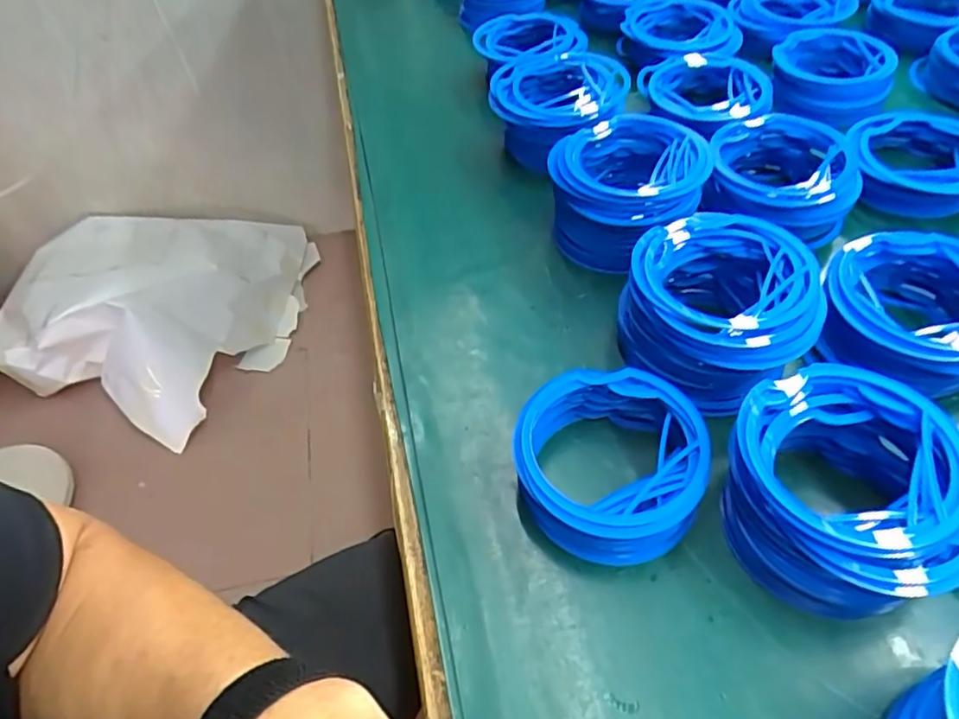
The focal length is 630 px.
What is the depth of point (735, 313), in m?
0.35
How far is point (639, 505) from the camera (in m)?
0.32
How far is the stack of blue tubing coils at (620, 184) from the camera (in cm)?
46.2
